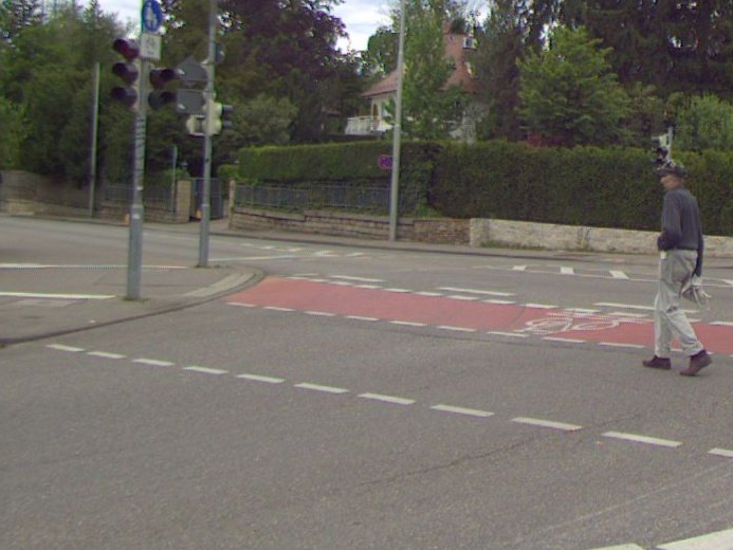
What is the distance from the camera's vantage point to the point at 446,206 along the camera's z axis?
3439 centimetres

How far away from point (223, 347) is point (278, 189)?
3243 cm

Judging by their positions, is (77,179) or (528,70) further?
(77,179)

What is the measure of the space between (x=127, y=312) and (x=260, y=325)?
6.69 feet

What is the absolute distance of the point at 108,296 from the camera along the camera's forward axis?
13.4 metres

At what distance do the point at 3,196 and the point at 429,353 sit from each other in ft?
255

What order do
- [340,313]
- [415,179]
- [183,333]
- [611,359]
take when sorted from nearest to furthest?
[611,359], [183,333], [340,313], [415,179]

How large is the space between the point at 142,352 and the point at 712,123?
2811cm

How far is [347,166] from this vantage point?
1477 inches

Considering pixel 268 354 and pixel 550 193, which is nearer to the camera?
pixel 268 354

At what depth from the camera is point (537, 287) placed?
14.3 meters

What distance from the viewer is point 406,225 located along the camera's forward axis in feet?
115

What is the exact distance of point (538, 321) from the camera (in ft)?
35.5

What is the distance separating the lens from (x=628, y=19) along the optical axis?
40.0 metres

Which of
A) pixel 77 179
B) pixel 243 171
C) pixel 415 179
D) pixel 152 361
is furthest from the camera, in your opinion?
pixel 77 179

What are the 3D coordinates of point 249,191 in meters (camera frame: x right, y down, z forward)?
(-4.64, -3.32, 44.46)

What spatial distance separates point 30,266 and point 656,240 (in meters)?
11.8

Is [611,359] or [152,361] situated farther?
[152,361]

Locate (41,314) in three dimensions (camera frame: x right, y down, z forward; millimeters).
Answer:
(-3310, 365, 11837)

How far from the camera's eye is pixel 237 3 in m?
81.2

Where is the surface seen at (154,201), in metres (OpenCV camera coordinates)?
(-10.09, -3.55, 54.02)

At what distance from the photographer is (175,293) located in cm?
1390

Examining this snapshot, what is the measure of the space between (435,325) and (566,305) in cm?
213
